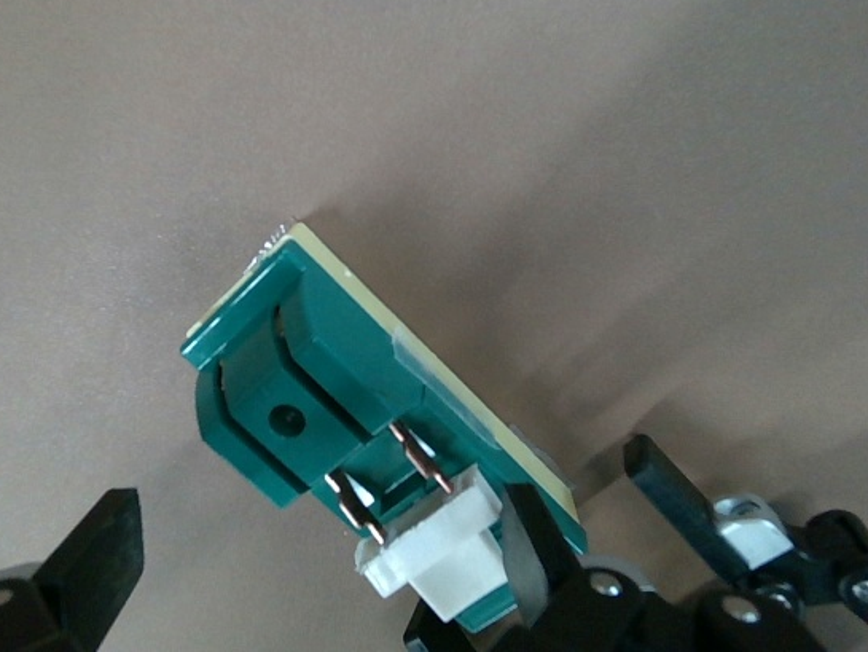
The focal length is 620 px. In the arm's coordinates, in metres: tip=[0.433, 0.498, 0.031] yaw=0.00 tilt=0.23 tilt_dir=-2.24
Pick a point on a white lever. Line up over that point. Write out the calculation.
White lever: at (448, 565)
Going straight down, the gripper lands at: (323, 496)
Gap right in the picture ≈ 0.033 m
Gap up in the picture ≈ -0.009 m
Picture right, in the arm's axes = (cos(yaw), sin(yaw)) = (cos(0.00), sin(0.00)) = (1.000, 0.000)
Picture up, in the arm's axes = (-sin(yaw), cos(yaw)) = (0.000, 1.000)
Move = gap right · picture right + gap up · picture up = 0.033 · (1.000, 0.000) + (-0.009) · (0.000, 1.000) = (0.033, -0.009) m
New position = tip + move = (0.433, 0.498) + (0.033, -0.009) = (0.466, 0.489) m
Length of the move = √(0.033² + (-0.009)²) = 0.034 m
Already lined up (within 0.02 m)? 0.034 ≥ 0.02, so no
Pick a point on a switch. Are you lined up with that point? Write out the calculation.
Switch: at (312, 367)
Going straight down, the gripper lands at: (323, 496)
Gap right in the picture ≈ 0.001 m
Gap up in the picture ≈ 0.044 m
Picture right, in the arm's axes = (cos(yaw), sin(yaw)) = (cos(0.00), sin(0.00)) = (1.000, 0.000)
Picture up, in the arm's axes = (-sin(yaw), cos(yaw)) = (0.000, 1.000)
Move = gap right · picture right + gap up · picture up = 0.001 · (1.000, 0.000) + 0.044 · (0.000, 1.000) = (0.001, 0.044) m
New position = tip + move = (0.433, 0.498) + (0.001, 0.044) = (0.434, 0.542) m
Length of the move = √(0.001² + 0.044²) = 0.044 m
Lined up (within 0.02 m)? 0.044 ≥ 0.02, so no
